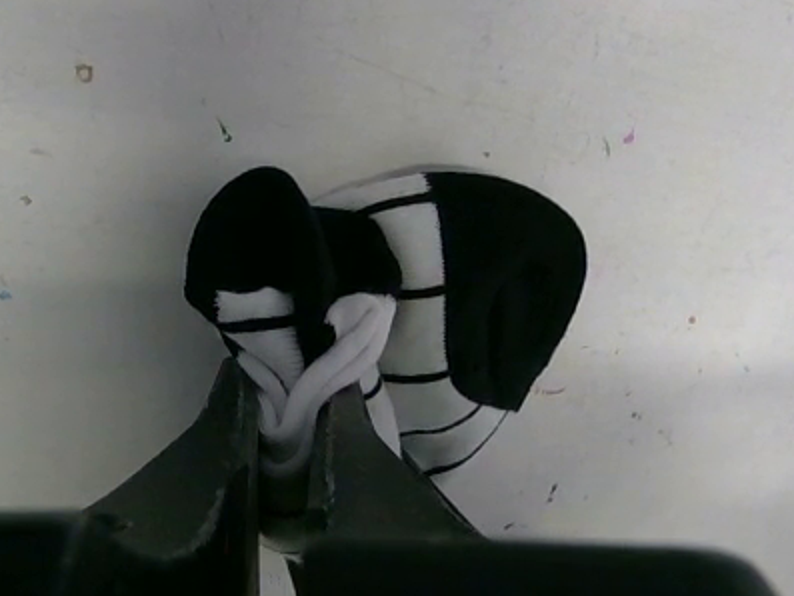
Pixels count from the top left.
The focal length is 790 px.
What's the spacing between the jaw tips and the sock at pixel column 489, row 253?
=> Around 4.4 cm, I'd say.
